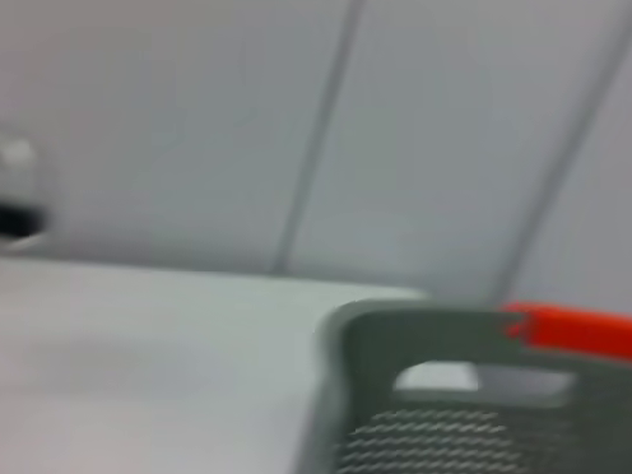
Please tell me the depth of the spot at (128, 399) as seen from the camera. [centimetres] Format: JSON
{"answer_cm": 56.1}
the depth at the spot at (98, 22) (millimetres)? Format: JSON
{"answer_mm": 607}
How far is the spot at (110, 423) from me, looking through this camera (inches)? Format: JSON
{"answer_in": 21.2}
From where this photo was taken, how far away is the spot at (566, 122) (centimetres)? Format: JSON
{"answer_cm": 70.6}
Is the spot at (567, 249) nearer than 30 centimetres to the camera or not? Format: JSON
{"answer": false}
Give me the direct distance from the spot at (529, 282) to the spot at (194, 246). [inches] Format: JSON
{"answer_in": 13.1}
